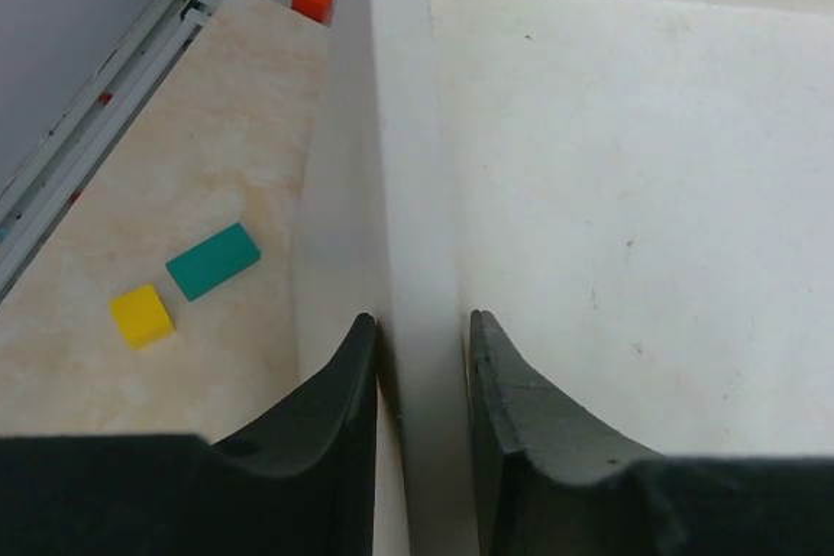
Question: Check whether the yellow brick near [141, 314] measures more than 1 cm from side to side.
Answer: Yes.

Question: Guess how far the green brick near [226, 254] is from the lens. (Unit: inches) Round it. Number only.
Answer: 15

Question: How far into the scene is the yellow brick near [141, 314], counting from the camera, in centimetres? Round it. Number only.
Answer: 34

